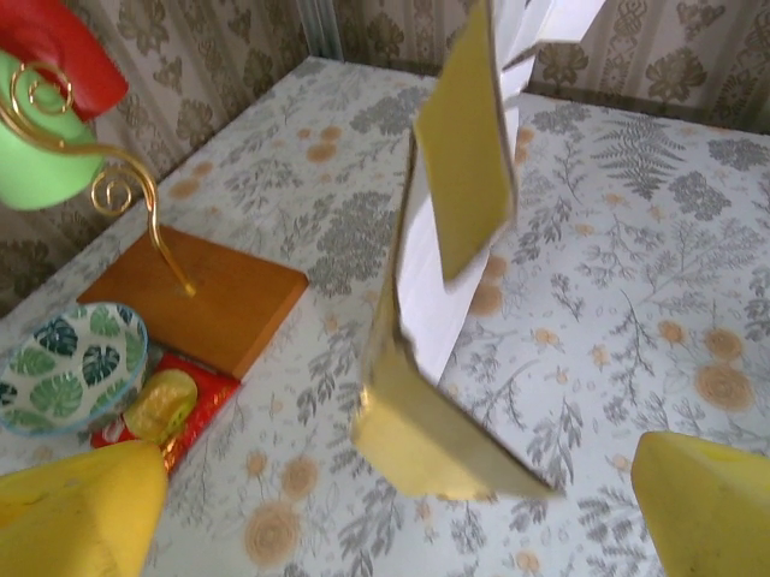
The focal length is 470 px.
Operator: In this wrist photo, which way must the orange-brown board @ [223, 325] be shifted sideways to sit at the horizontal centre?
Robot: right
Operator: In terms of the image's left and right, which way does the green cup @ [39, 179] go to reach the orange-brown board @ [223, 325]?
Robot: right
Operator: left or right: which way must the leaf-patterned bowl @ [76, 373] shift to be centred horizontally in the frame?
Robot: right
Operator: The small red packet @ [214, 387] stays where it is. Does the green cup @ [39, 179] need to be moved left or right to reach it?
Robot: right
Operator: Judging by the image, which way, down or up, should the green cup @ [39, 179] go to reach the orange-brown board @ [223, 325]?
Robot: down
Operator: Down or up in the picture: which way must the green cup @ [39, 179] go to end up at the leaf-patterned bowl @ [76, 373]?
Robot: down
